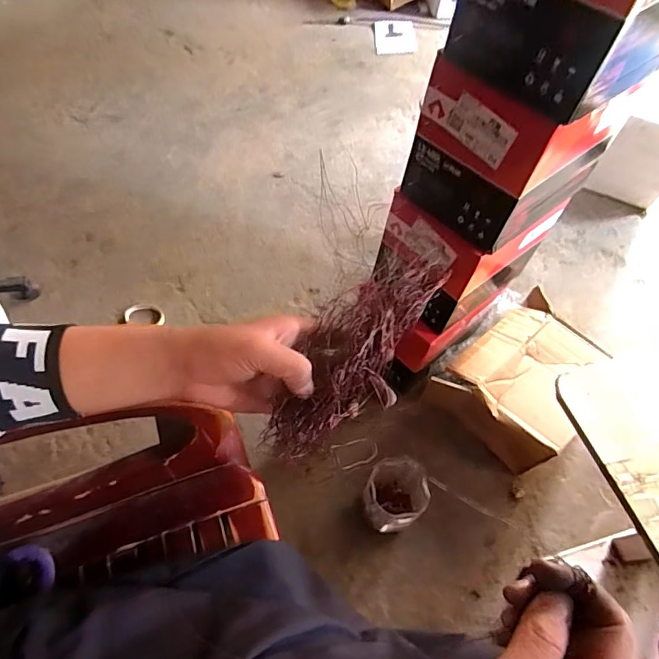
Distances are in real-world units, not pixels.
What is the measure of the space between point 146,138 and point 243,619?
4.613ft

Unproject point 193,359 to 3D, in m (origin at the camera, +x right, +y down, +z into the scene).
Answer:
(-0.095, 0.023, 0.316)

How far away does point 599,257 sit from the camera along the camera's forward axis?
4.239 ft

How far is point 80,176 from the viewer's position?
54.31 inches

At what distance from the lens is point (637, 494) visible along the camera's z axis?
0.486 metres

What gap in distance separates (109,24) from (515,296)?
1840mm

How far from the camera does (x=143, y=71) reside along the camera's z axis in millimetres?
1697

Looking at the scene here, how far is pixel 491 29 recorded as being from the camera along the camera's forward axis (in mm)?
560

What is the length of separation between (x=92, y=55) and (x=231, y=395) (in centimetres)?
194.0

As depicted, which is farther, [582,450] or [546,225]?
[582,450]

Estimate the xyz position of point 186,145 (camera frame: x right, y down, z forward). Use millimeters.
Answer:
(-432, -536, 1423)

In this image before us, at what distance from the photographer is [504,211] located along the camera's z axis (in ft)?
2.182

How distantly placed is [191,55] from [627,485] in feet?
6.142

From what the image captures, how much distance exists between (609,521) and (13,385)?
3.304ft

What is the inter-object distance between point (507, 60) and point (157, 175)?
108.8 cm

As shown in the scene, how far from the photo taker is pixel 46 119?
1.499 meters

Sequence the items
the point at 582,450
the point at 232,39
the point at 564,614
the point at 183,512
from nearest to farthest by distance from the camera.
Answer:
1. the point at 564,614
2. the point at 183,512
3. the point at 582,450
4. the point at 232,39

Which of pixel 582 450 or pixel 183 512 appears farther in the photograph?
pixel 582 450

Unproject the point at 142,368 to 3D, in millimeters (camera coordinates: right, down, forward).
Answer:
(-132, 29, 315)

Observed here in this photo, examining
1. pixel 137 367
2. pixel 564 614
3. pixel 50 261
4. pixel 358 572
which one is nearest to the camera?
pixel 564 614

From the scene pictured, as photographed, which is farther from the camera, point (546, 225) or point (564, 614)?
point (546, 225)

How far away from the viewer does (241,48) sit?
69.00 inches

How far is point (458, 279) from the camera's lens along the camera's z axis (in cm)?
76.2
